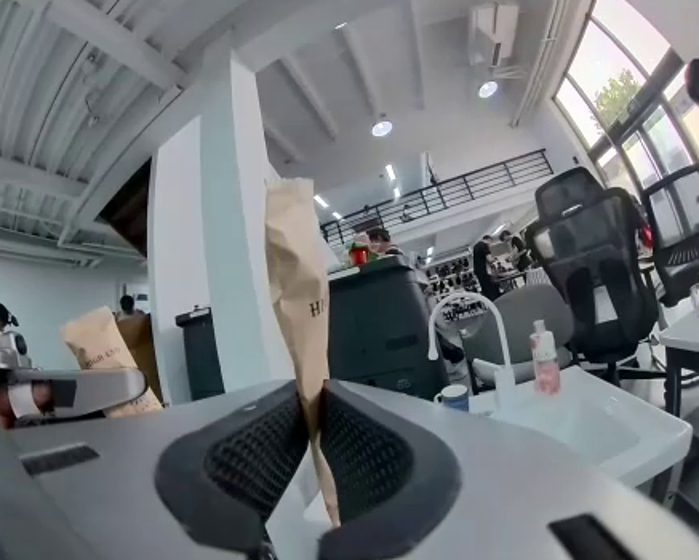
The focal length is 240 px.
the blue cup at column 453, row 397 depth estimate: 0.614 metres.
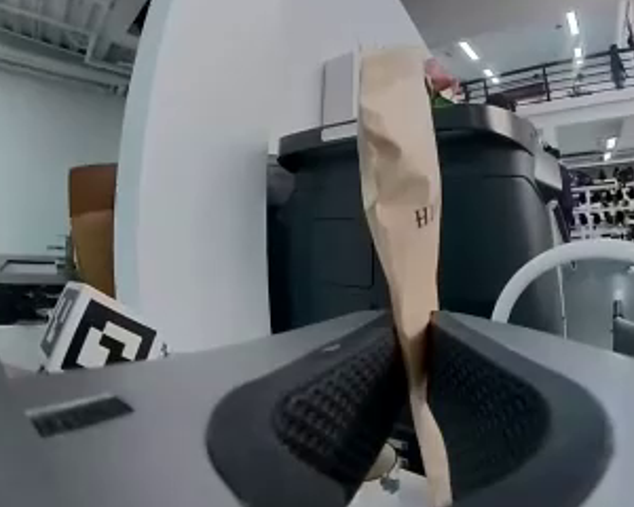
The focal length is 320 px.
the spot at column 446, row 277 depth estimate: 0.476 metres.
